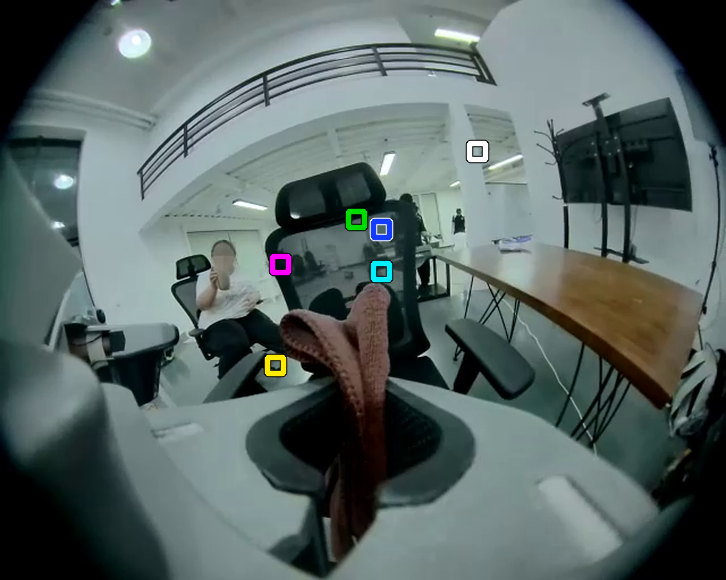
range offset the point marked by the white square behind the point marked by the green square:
89.2 cm
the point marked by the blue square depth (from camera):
52.8 cm
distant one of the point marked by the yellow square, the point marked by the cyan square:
the point marked by the yellow square
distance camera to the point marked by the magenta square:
55.8 cm
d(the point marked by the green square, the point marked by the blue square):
8.8 cm
